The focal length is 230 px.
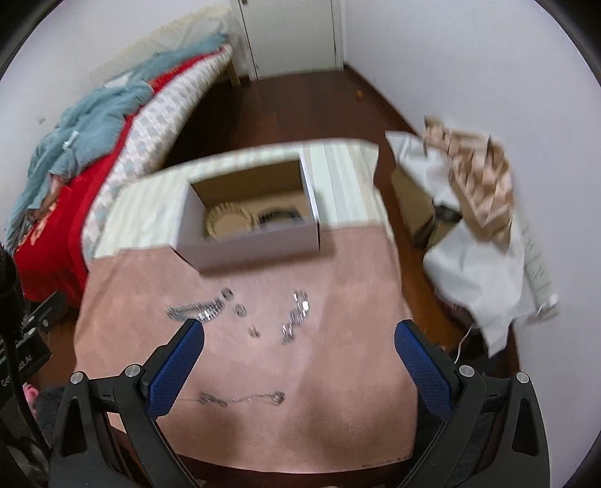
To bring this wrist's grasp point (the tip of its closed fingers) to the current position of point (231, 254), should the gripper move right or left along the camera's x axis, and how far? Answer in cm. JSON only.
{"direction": "left", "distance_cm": 8.7}

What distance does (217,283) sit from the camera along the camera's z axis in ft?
1.006

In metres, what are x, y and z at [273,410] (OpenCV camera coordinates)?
(-0.028, 0.179, 0.224)

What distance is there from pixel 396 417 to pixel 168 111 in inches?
41.36

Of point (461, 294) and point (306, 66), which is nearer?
point (461, 294)

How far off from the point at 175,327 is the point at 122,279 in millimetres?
161

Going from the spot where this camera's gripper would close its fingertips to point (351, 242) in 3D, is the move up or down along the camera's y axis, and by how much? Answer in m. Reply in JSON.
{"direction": "up", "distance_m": 0.054}

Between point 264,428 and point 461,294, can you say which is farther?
point 461,294

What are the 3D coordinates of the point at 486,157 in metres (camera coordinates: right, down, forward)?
(0.605, -0.313, 0.509)

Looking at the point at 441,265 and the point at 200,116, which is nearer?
the point at 441,265

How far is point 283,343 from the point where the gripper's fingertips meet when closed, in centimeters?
15.0

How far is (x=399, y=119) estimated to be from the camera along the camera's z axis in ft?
3.721

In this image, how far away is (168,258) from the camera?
1.105 feet

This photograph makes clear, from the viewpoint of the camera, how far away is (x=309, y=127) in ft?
4.005

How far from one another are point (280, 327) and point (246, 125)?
4.675 ft

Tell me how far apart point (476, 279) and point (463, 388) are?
0.642 meters

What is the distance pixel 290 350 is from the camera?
10.09 inches

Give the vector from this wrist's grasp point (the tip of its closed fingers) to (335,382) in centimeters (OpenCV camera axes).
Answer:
(4.2, 10.8, 10.4)

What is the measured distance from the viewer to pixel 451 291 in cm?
56.2

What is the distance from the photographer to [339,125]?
1.209 metres

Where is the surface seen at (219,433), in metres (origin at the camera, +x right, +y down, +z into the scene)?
(-0.096, 0.219, 0.210)

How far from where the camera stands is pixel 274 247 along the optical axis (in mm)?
291

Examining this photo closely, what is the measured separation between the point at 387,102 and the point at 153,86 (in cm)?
148.6

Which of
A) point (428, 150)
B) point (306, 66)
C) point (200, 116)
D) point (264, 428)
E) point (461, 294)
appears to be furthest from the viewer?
point (306, 66)

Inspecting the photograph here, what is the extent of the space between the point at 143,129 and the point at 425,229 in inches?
39.53

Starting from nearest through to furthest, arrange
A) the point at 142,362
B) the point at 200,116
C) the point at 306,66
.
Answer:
the point at 142,362 → the point at 200,116 → the point at 306,66

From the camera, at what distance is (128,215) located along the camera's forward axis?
404 mm
